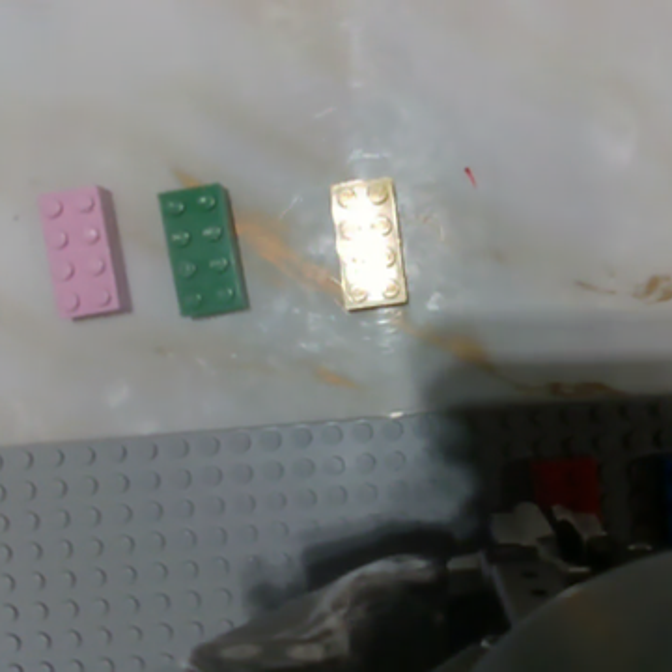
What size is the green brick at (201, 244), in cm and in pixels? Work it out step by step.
Physical size ≈ 3.2 cm
Edges: (191, 189), (215, 314)
Apparent size = √((215 - 191)² + (314 - 189)²) = 127 px
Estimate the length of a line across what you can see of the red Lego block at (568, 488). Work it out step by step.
Physical size ≈ 1.7 cm
Edges: (534, 488), (600, 488)
Apparent size = 600 - 534 = 66 px
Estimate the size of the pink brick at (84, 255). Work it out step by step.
Physical size ≈ 3.2 cm
Edges: (72, 189), (95, 314)
Apparent size = √((95 - 72)² + (314 - 189)²) = 127 px
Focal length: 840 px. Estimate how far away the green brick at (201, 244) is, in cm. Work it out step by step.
Distance from the camera = focal length · physical size / apparent size = 840 · 3.2 / 127 = 21.2 cm
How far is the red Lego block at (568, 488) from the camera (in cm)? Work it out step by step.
Distance from the camera = focal length · physical size / apparent size = 840 · 1.7 / 66 = 21.6 cm
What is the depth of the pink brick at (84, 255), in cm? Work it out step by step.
Distance from the camera = focal length · physical size / apparent size = 840 · 3.2 / 127 = 21.2 cm
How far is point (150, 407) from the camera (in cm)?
22.6
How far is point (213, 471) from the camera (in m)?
0.224
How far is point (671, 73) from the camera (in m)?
0.224
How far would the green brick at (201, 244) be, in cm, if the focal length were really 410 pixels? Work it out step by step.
Distance from the camera = focal length · physical size / apparent size = 410 · 3.2 / 127 = 10.3 cm
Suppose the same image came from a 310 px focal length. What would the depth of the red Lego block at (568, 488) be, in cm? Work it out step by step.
Distance from the camera = focal length · physical size / apparent size = 310 · 1.7 / 66 = 8.0 cm
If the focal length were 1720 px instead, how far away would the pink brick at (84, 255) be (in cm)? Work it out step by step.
Distance from the camera = focal length · physical size / apparent size = 1720 · 3.2 / 127 = 43.3 cm
